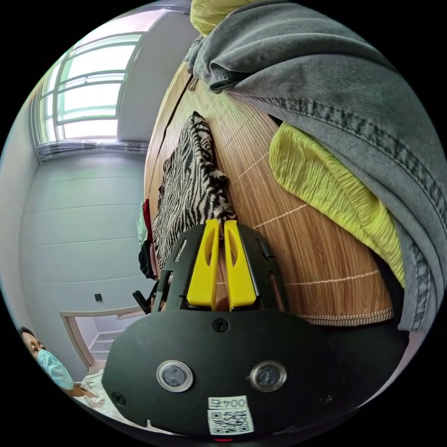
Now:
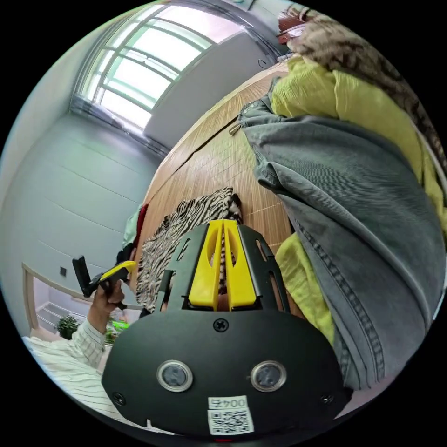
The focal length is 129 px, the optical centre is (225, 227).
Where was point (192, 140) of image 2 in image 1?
[163, 120]
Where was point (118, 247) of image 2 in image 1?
[137, 251]
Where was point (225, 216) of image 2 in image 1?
[201, 155]
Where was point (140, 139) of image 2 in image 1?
[118, 147]
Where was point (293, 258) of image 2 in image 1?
[293, 150]
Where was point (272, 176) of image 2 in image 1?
[221, 73]
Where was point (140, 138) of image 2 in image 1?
[117, 146]
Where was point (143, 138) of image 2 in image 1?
[119, 144]
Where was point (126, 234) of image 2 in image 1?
[140, 235]
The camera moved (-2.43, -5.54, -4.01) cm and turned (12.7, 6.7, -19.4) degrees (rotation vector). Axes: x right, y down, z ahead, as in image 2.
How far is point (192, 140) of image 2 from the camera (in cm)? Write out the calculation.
Same point in image 1: (163, 120)
Lens distortion: too large to triangulate
Depth ≈ 74.7 cm
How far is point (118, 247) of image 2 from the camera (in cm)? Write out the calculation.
Same point in image 1: (137, 251)
Lens distortion: too large to triangulate
Depth ≈ 128.4 cm
